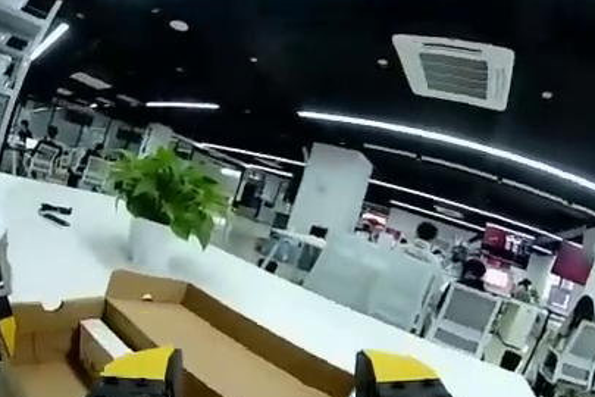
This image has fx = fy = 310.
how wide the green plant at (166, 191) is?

7.2 in

